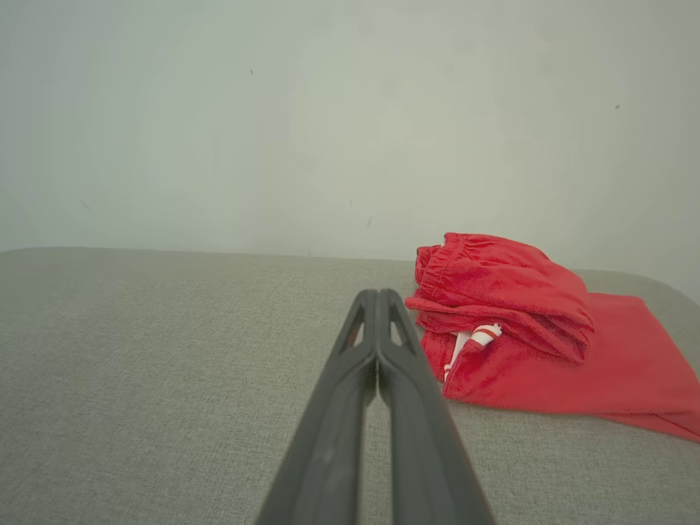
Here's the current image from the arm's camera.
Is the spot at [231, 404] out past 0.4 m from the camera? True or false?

False.

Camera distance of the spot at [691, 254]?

~0.550 m.

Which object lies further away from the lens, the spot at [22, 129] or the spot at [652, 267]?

The spot at [22, 129].

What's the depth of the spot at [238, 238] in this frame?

~0.699 m.

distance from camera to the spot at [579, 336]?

~0.242 m.

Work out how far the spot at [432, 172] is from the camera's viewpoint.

~0.580 m.

